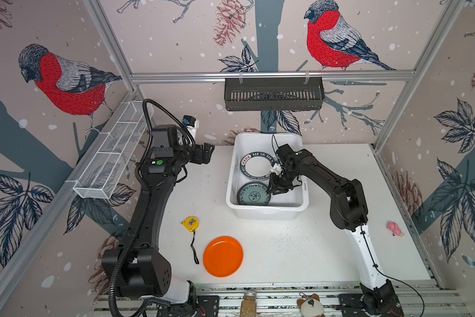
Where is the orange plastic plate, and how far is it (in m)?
(223, 256), 0.846 m
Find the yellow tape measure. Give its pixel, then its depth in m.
(192, 223), 0.925 m
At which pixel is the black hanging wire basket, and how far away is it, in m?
(280, 93), 1.082 m
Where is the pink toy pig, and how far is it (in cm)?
(393, 227), 90.6 cm
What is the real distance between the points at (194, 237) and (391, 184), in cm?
98.1
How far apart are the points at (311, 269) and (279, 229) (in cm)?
19.3
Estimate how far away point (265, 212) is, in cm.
85.3
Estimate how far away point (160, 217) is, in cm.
50.3
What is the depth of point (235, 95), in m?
0.952
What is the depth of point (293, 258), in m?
0.857
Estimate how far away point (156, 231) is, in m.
0.471
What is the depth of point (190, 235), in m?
0.918
